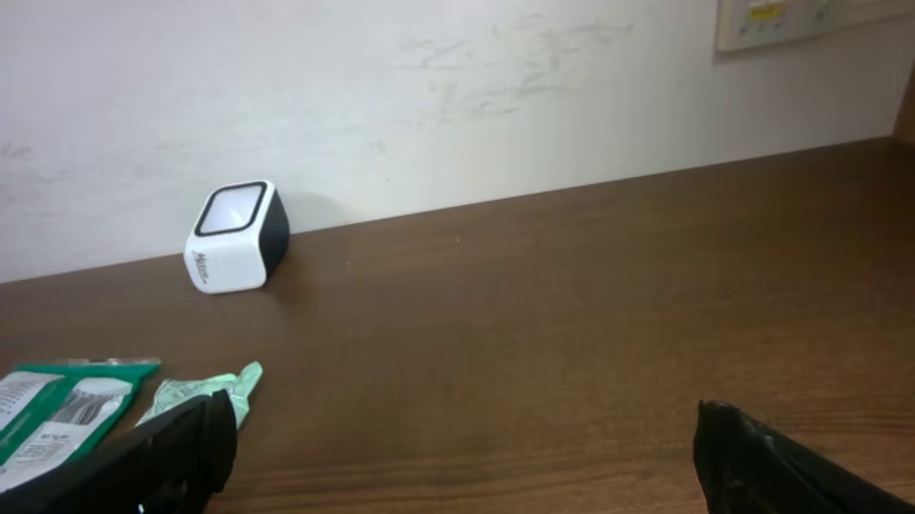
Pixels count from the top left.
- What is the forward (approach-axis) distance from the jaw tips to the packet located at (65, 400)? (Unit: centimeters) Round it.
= 21
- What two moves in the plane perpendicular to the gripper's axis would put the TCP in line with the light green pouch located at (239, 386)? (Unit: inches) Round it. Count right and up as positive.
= [-7, -7]
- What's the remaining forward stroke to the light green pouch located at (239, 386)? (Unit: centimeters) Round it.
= 22
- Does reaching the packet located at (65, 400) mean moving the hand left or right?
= left
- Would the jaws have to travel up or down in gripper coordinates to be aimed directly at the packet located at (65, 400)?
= down
